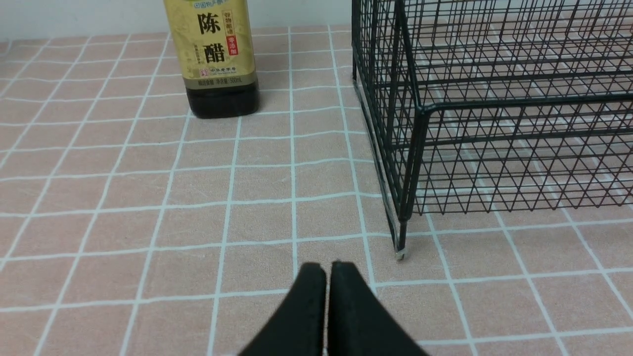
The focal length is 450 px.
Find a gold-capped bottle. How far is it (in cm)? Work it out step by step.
Location: (209, 25)
Opposite edges: (178, 61), (253, 50)
Apparent size = √((253 - 178)² + (61 - 50)²) = 76 px
Physical size ≈ 5.9 cm
Distance from the camera = focal length · physical size / apparent size = 450 · 5.9 / 76 = 34.9 cm
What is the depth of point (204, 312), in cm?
24.1
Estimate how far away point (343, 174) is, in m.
0.328
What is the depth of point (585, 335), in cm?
22.7
